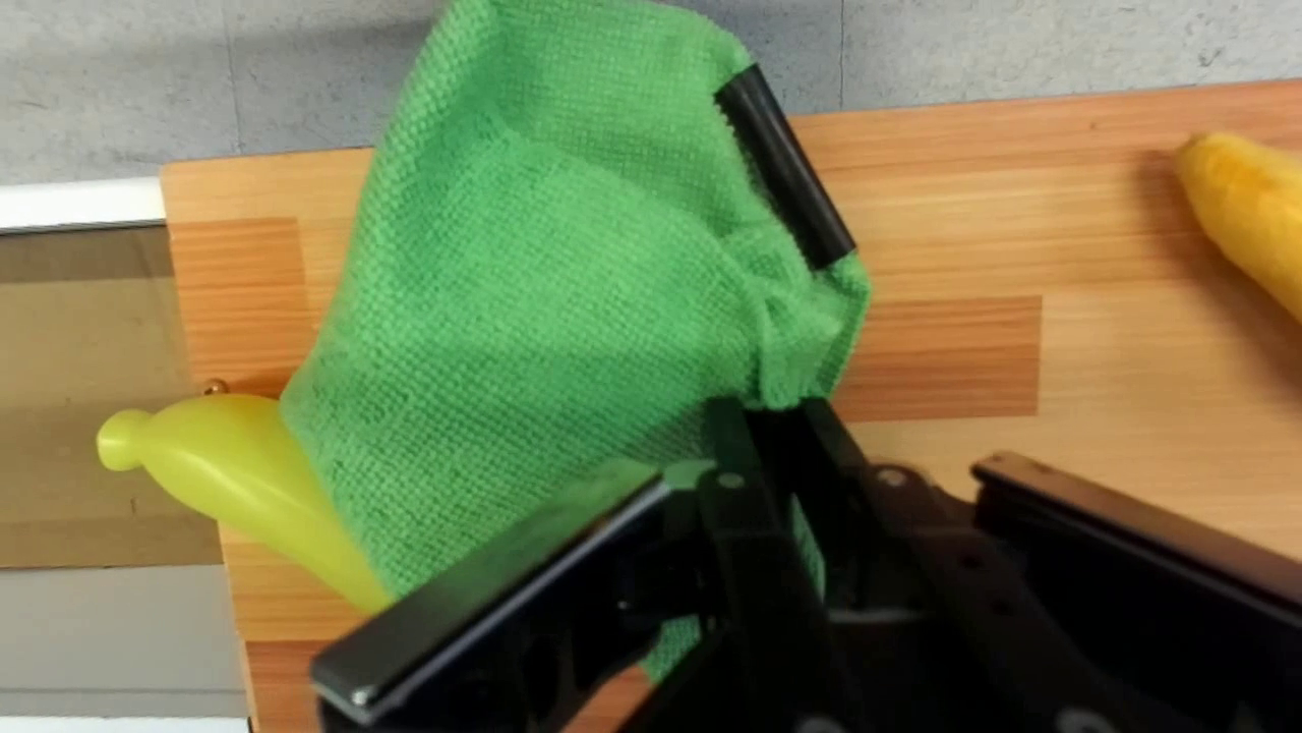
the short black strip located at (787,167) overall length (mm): 47
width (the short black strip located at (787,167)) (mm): 12
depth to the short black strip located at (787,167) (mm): 167
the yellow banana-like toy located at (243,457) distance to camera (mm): 187
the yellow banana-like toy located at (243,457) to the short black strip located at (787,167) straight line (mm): 150
